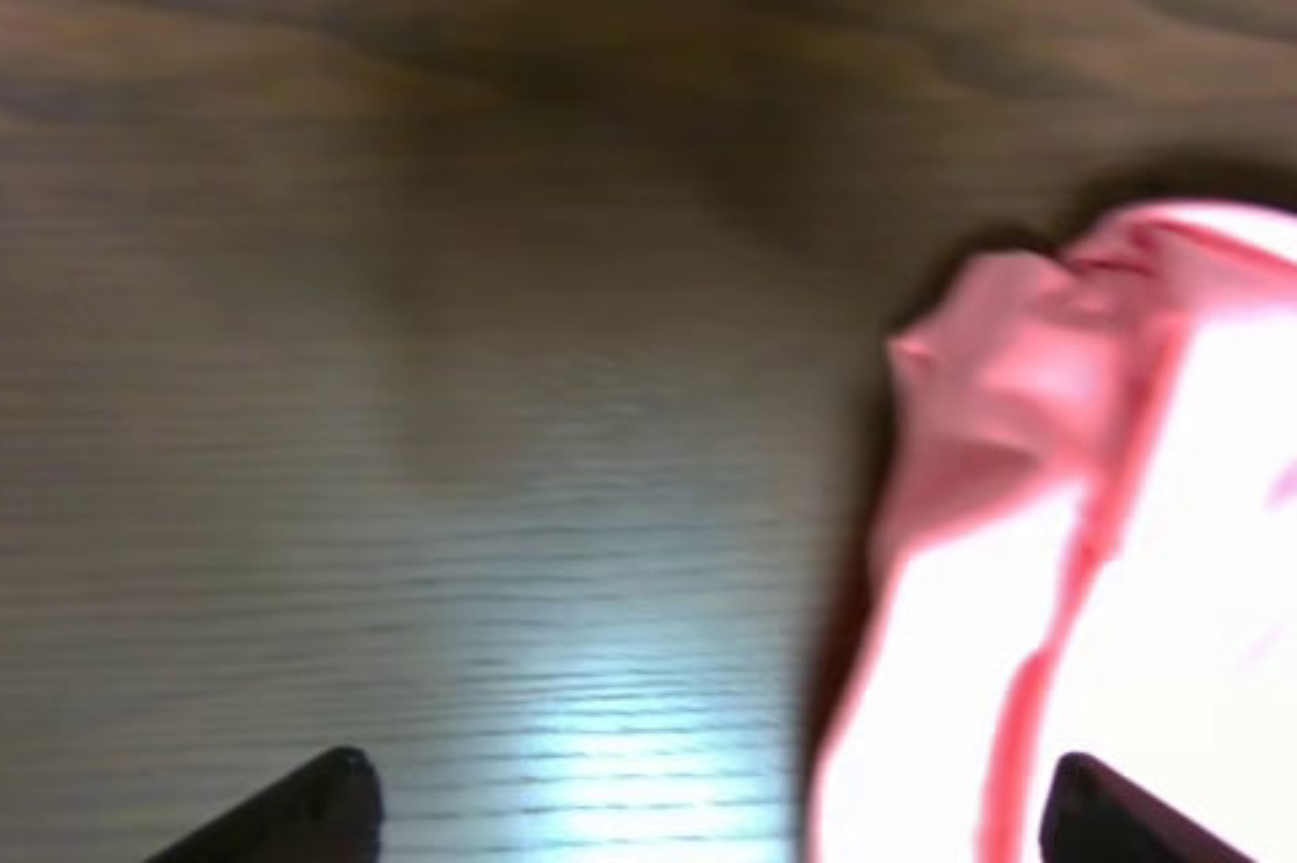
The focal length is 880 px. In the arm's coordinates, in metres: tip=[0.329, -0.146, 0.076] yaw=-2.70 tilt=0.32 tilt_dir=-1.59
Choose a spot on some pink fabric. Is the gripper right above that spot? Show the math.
Pink fabric: pixel (1217, 535)
Going straight down, the gripper lands at: (633, 583)
Offset right in the image ≈ 0.106 m
Offset up in the image ≈ 0.015 m
Image right, in the arm's axes = (cos(yaw), sin(yaw)) = (cos(-2.70), sin(-2.70)) = (-0.904, -0.427)
Image up, in the arm's axes = (-sin(yaw), cos(yaw)) = (0.427, -0.904)
Move = offset right * image right + offset up * image up = 0.106 * (-0.904, -0.427) + 0.015 * (0.427, -0.904) = (-0.089, -0.059) m
Target = tip + move = (0.329, -0.146) + (-0.089, -0.059) = (0.240, -0.205) m
Distance to move = sqrt((-0.089)^2 + (-0.059)^2) = 0.107 m
Lined up (within 0.02 m)? 0.107 >= 0.02, so no
